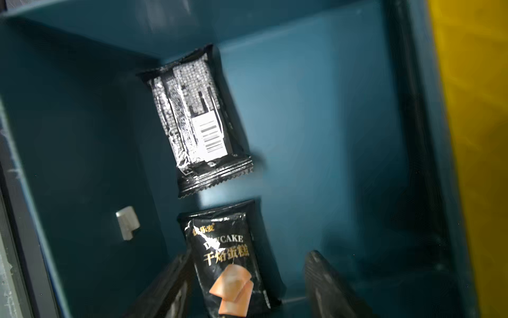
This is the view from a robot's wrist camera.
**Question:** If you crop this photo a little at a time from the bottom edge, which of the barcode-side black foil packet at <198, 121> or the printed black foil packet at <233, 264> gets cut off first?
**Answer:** the printed black foil packet

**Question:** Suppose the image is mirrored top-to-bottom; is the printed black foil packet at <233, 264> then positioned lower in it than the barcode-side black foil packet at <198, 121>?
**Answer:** no

